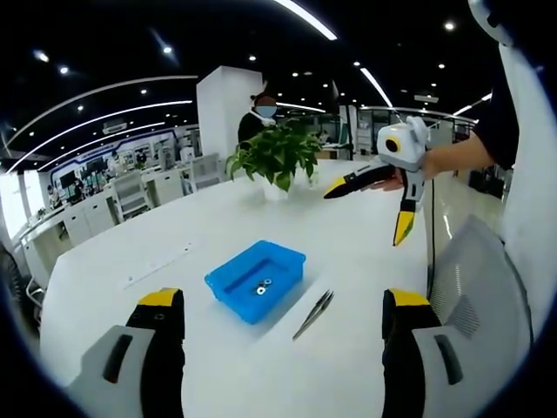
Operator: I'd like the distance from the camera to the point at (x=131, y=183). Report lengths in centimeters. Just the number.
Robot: 179.4
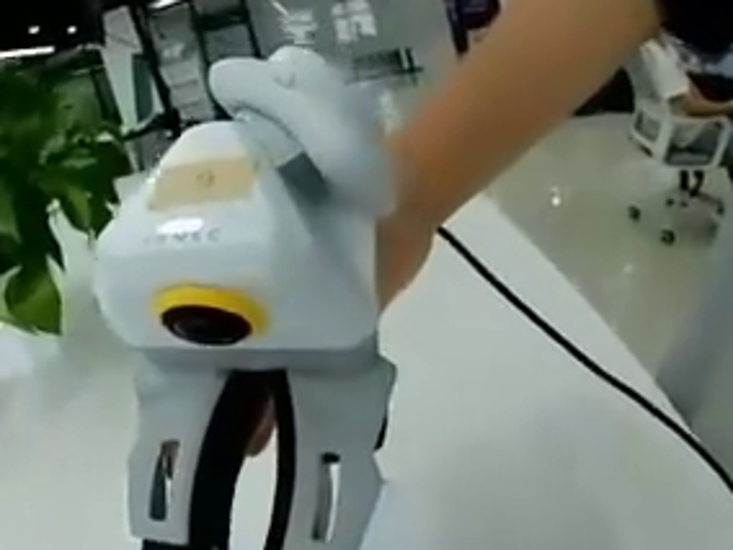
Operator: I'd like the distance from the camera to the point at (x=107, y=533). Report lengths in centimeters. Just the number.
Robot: 30.9
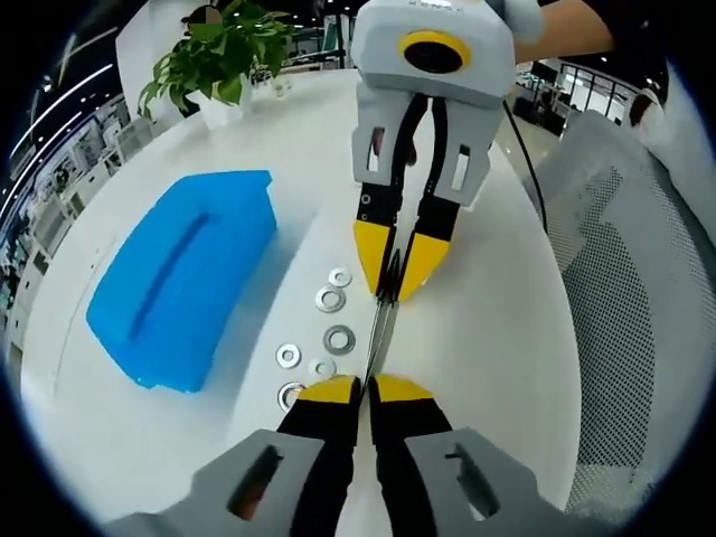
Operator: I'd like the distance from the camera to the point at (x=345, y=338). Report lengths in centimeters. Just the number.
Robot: 13.7
